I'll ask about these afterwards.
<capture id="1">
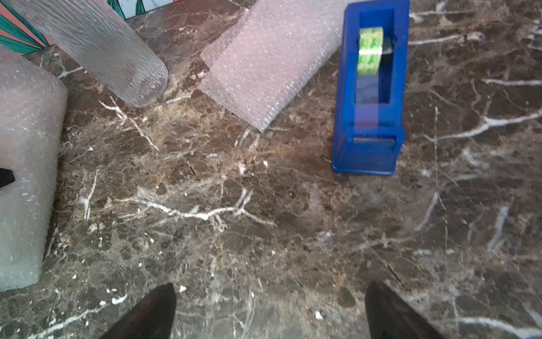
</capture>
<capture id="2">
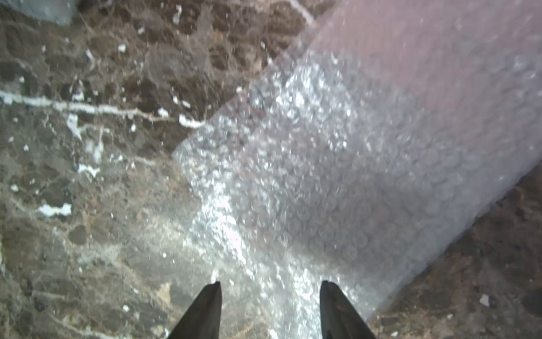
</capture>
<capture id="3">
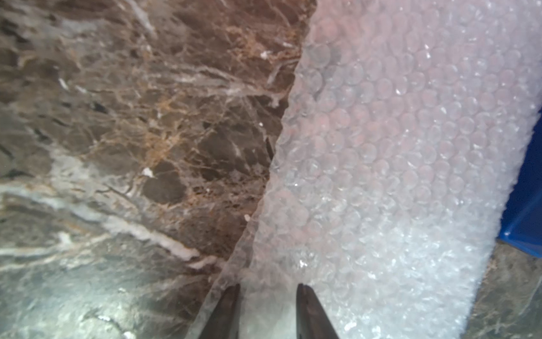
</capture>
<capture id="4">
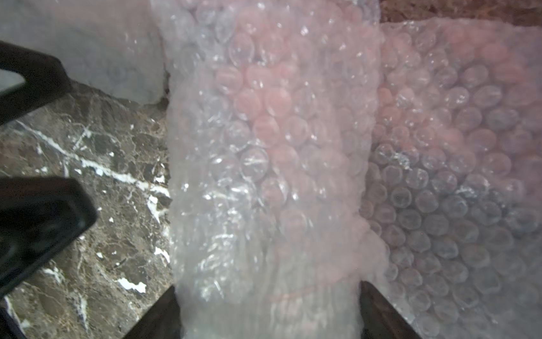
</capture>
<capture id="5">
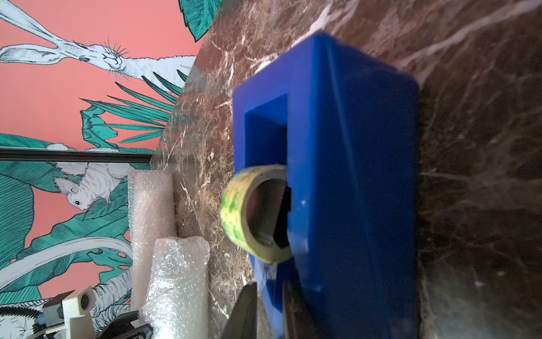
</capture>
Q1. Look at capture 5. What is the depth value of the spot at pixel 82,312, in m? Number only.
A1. 0.286

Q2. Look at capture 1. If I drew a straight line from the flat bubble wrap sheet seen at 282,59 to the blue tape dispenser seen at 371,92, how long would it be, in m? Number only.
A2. 0.144

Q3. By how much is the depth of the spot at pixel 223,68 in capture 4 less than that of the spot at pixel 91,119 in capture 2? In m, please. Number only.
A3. 0.102

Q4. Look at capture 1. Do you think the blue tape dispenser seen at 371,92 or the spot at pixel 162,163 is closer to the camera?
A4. blue tape dispenser seen at 371,92

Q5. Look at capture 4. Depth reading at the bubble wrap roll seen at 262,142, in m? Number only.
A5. 0.067

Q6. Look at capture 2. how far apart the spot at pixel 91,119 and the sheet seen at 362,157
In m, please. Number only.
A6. 0.211

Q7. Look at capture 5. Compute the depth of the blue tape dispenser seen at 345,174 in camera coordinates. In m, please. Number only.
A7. 0.072

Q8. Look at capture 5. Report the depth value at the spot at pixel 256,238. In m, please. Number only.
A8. 0.082

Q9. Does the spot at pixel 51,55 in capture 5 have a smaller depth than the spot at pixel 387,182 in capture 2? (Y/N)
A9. N.

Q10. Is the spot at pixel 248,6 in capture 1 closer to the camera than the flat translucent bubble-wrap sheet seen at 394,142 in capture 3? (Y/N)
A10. N.

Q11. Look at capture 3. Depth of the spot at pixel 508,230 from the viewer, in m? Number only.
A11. 0.146

